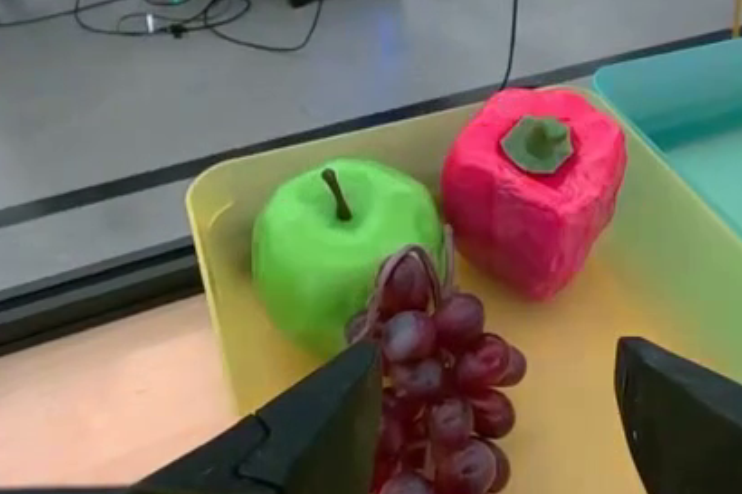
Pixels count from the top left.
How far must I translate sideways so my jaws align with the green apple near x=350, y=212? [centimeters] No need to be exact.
My estimate is 4 cm to the left.
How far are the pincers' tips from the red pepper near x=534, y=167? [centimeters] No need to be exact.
I estimate 13 cm.
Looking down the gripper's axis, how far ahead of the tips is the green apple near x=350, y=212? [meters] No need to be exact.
Estimated 0.10 m.
